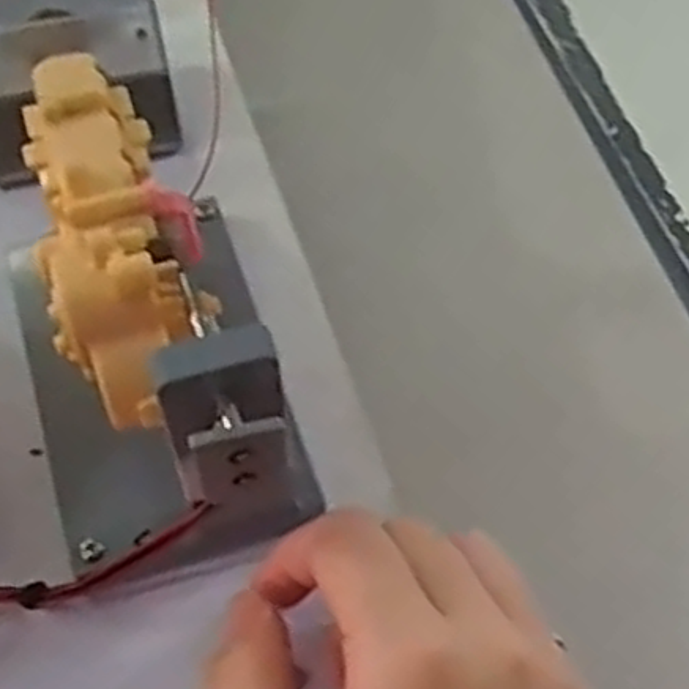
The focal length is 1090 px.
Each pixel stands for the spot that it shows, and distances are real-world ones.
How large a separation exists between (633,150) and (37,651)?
335 mm

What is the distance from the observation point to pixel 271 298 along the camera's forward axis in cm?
34.4

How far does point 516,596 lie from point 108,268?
128mm

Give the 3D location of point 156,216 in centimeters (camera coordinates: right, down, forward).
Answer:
(-4.4, -3.0, 26.2)

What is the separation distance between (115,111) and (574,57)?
0.297 meters

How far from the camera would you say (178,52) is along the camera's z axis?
387mm

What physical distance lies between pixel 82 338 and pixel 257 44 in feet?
0.834

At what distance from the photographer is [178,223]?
0.267 meters

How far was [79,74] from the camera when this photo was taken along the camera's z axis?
28.1 centimetres

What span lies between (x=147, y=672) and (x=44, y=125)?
0.143 meters

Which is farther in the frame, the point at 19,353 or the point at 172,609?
the point at 19,353

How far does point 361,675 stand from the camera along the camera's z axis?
0.755 feet

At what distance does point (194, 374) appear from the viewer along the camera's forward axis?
0.233 metres

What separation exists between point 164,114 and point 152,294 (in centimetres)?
13.3

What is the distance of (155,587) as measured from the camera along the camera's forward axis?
29.3cm

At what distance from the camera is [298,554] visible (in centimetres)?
26.0

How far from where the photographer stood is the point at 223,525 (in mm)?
291

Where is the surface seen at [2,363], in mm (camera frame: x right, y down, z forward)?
(-103, 6, 331)

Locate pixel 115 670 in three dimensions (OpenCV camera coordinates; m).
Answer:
(-0.060, 0.085, 0.278)
